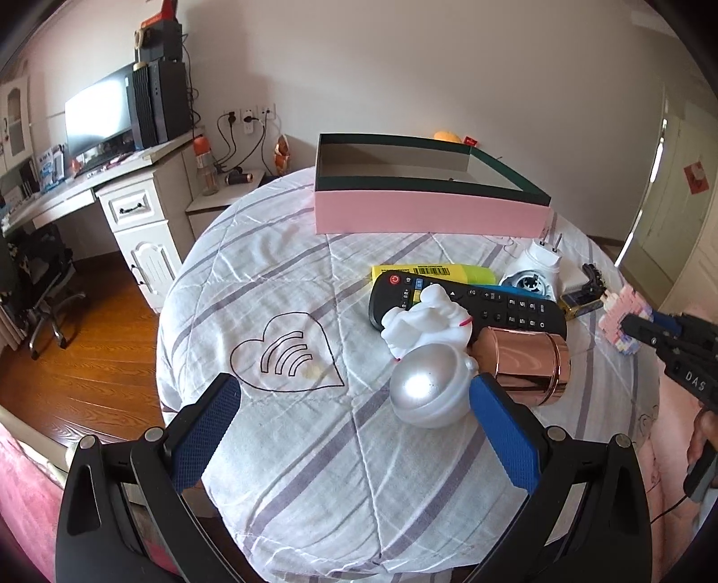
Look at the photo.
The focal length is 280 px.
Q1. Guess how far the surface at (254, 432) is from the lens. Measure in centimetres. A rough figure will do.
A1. Roughly 13 centimetres.

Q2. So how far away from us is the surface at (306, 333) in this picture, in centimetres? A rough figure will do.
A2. Roughly 18 centimetres.

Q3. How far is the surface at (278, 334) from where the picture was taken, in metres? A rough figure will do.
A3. Roughly 0.17 metres.

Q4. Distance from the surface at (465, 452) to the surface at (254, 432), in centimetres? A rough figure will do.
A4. Roughly 11 centimetres.

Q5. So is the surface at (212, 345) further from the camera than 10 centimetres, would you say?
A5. Yes.

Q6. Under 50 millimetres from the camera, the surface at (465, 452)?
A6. No.

